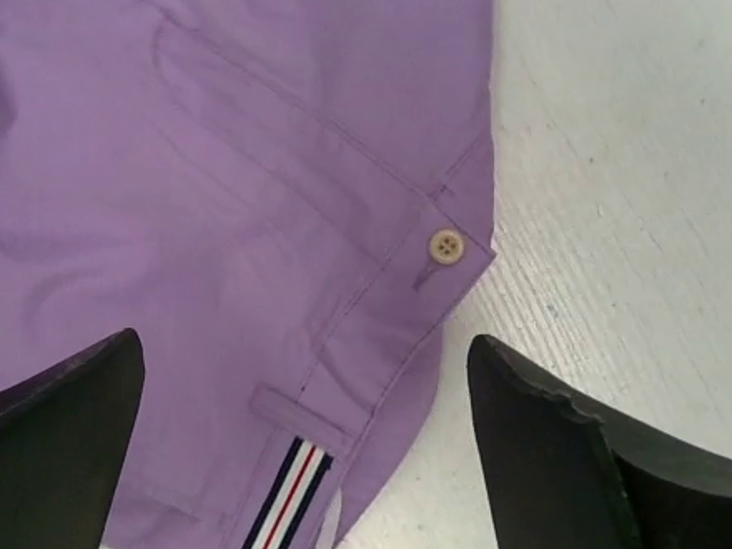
Point <443, 235> — depth?
A. 28.3 cm
B. 12.6 cm
C. 8.4 cm
D. 18.9 cm
A. 28.3 cm

Please report the distance between the lens and point <613, 474>.
A. 15.4 cm
B. 7.7 cm
B. 7.7 cm

What's the depth of point <455, 371> in this frame?
A. 31.6 cm
B. 14.5 cm
C. 6.7 cm
A. 31.6 cm

Could you estimate how far point <509, 138> is from the camera?
A. 64.8 cm
B. 31.4 cm
B. 31.4 cm

